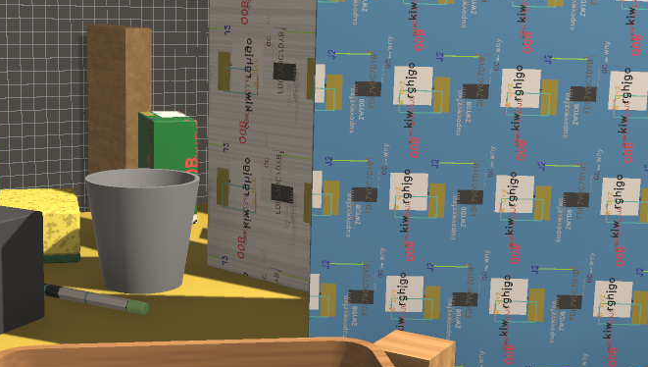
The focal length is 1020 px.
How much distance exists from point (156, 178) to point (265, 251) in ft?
0.33

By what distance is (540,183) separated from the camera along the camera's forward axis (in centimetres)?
52.6

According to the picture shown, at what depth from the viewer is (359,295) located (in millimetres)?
535

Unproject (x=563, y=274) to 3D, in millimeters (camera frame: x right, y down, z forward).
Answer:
(125, 47, 535)

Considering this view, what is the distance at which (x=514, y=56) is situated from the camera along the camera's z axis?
0.51 metres

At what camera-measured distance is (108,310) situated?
665 mm

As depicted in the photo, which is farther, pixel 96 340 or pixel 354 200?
pixel 96 340

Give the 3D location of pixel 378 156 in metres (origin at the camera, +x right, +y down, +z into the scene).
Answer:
(0.028, -0.014, 0.522)

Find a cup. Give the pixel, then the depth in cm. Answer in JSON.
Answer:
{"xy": [142, 227], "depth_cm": 68.9}

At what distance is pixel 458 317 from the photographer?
1.765 feet

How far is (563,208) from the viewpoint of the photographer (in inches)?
20.82

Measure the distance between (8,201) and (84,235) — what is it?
0.09m

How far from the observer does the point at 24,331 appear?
0.62 meters

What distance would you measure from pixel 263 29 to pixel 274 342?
30.5cm

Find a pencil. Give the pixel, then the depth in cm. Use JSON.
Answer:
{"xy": [96, 299], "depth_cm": 67.0}

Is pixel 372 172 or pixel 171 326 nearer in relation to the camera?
pixel 372 172

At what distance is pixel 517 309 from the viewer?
53.8 centimetres

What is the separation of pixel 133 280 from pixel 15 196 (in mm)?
180
